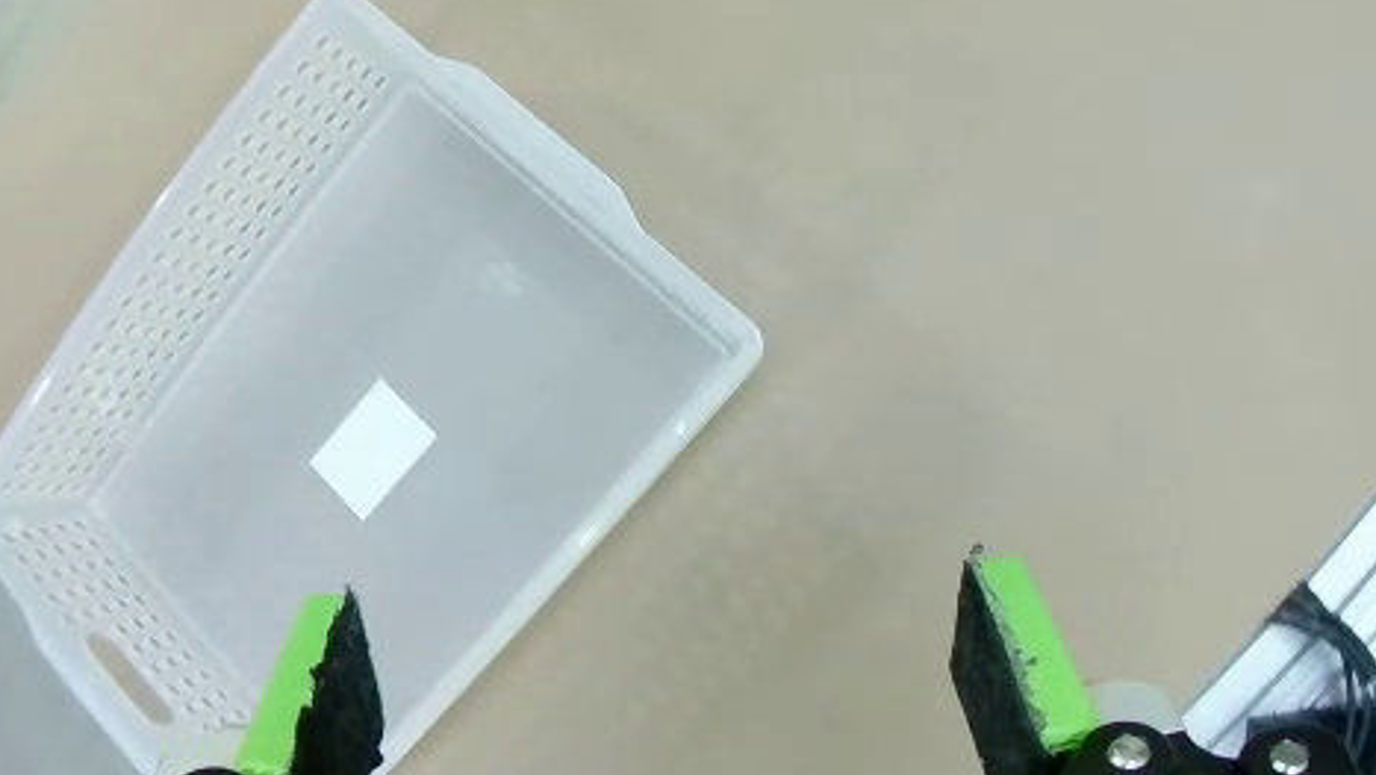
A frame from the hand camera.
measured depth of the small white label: 43.6 centimetres
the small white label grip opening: 3.6 centimetres
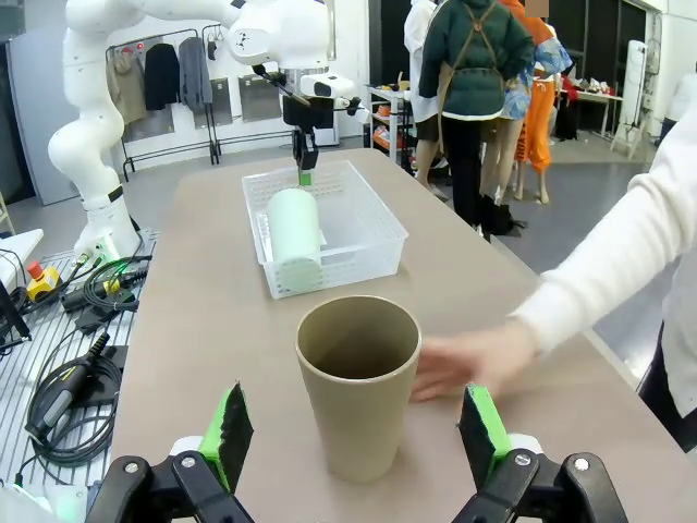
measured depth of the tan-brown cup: 23.0 centimetres
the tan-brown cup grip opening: 7.3 centimetres
